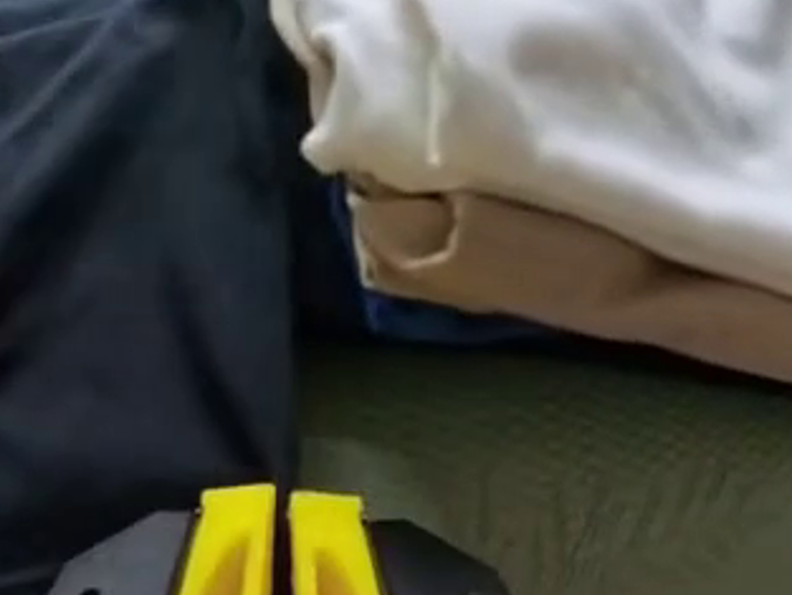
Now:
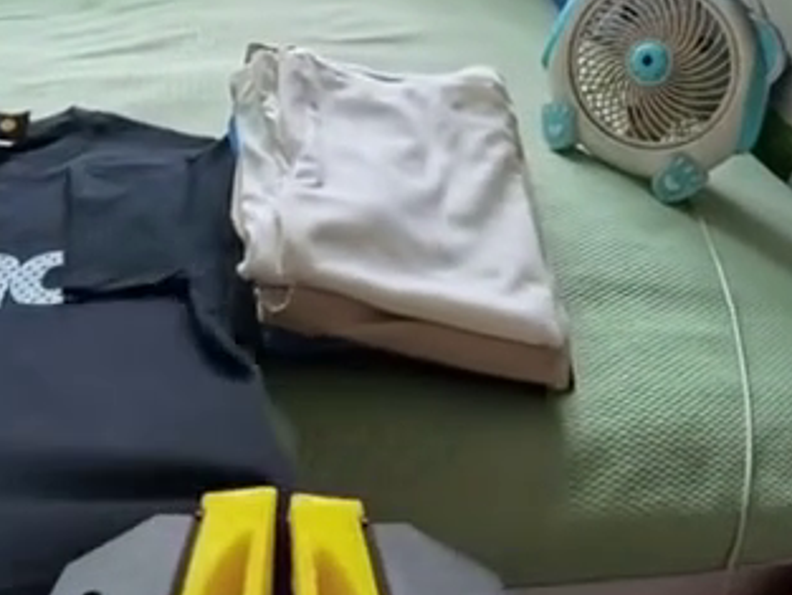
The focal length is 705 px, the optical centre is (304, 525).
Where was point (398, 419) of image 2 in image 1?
[640, 471]
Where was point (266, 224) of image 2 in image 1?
[380, 24]
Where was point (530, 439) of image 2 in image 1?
out of view
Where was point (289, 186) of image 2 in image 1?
out of view
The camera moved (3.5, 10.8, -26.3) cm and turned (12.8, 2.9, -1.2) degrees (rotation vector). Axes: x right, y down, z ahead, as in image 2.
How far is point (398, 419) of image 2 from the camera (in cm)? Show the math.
Same point in image 1: (640, 471)
Lens distortion: too large to triangulate
Estimated depth ≈ 48.8 cm
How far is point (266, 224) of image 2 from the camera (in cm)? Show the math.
Same point in image 1: (380, 24)
Lens distortion: too large to triangulate
Estimated depth ≈ 42.6 cm
